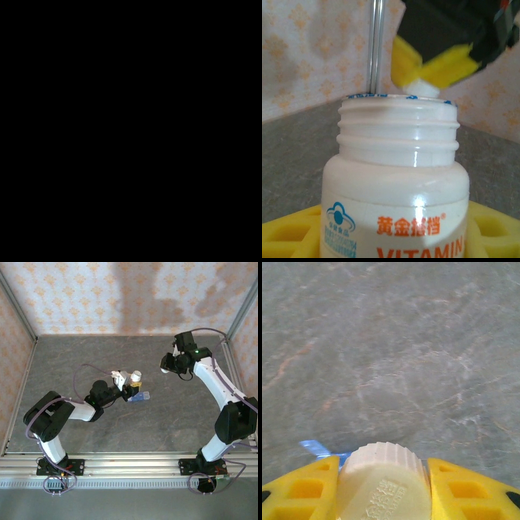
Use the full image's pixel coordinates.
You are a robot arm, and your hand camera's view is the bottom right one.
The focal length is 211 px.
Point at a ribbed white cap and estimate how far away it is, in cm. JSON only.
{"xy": [382, 469], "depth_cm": 7.6}
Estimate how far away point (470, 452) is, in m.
0.247
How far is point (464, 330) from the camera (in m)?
0.250
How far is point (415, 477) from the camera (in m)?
0.076
